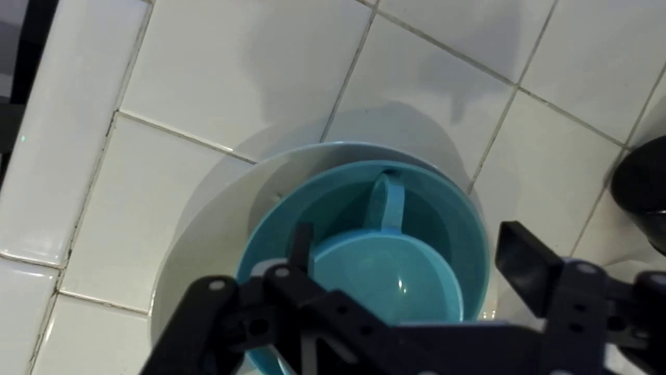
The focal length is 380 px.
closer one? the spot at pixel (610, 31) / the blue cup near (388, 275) the blue cup near (388, 275)
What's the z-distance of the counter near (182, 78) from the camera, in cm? 21.2 centimeters
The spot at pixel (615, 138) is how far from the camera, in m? 0.294 meters
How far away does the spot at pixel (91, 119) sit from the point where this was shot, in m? 0.206 meters
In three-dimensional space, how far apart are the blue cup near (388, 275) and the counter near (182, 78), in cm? 16.5 centimeters
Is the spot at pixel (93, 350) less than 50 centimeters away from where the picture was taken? yes
